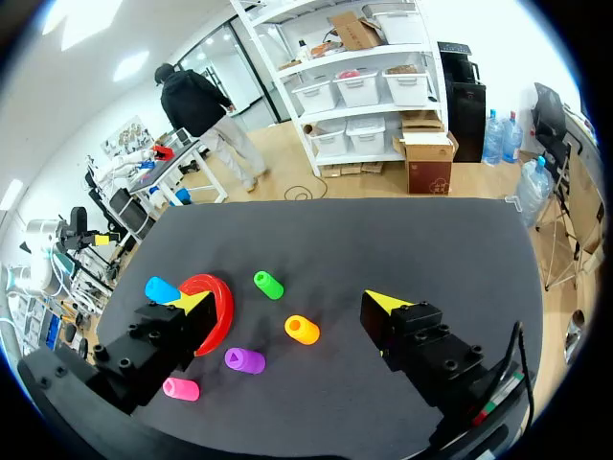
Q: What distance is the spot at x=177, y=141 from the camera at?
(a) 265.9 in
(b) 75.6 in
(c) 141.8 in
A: (c) 141.8 in
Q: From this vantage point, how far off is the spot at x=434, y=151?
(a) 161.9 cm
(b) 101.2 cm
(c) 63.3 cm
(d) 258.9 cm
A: (b) 101.2 cm
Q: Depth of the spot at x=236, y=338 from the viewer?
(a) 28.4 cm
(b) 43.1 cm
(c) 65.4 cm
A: (a) 28.4 cm
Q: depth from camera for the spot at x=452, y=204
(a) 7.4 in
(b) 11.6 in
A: (b) 11.6 in
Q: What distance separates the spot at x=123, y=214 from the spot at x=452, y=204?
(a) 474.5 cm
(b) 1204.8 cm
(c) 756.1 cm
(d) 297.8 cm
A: (d) 297.8 cm
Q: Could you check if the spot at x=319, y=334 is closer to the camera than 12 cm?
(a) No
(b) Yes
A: (a) No
